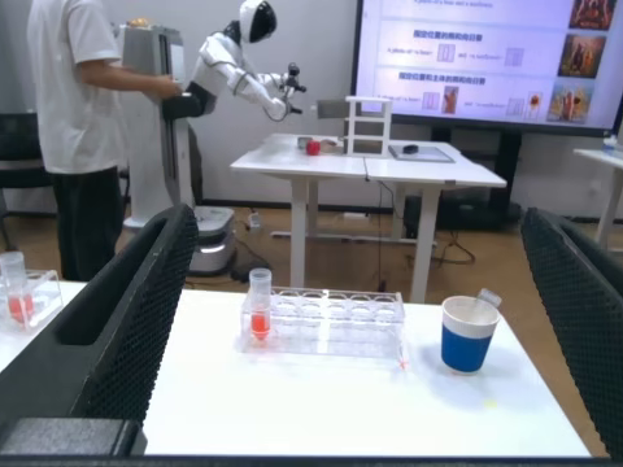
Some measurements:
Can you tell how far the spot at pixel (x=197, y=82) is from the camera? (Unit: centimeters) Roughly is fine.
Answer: 216 centimeters
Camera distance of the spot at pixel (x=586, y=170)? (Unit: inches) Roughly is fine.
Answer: 133 inches
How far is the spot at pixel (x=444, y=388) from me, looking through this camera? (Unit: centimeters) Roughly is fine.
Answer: 56 centimeters
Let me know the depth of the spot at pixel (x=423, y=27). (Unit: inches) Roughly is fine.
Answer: 112 inches
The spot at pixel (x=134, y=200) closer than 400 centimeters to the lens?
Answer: yes
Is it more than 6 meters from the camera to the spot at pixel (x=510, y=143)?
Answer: no
